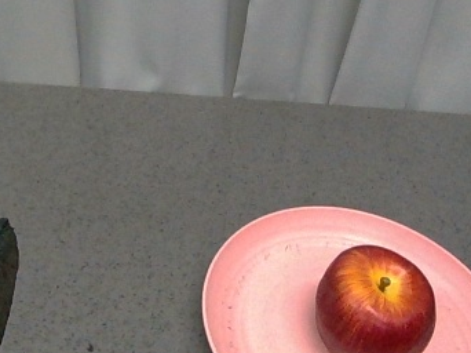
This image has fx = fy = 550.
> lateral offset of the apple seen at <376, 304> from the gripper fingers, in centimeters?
right 11.2
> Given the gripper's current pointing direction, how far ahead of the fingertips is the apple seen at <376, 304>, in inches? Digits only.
7.0
